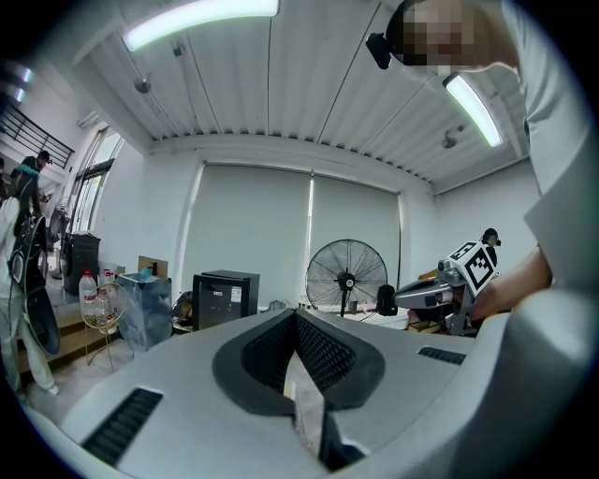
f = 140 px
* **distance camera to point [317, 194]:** 2.08 m
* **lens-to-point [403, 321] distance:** 1.83 m
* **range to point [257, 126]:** 1.62 m
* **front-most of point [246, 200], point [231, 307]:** point [231, 307]
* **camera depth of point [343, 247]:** 1.26 m
